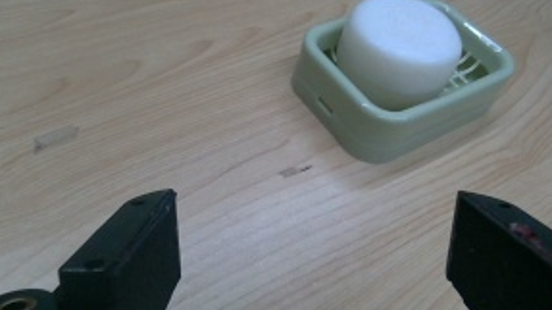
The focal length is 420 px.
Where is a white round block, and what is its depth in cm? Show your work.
Pixel: (397, 49)
Endpoints: (357, 6), (441, 90)
Apparent size = sqrt((441 - 357)**2 + (90 - 6)**2) = 119 px
Real size ~ 6.5 cm
Distance from the camera = focal length * real size / apparent size = 420 * 6.5 / 119 = 22.9 cm
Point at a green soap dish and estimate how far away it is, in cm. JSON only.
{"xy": [366, 128], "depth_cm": 21.9}
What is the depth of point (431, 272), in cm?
20.3
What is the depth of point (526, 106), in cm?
28.4
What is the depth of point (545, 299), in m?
0.069
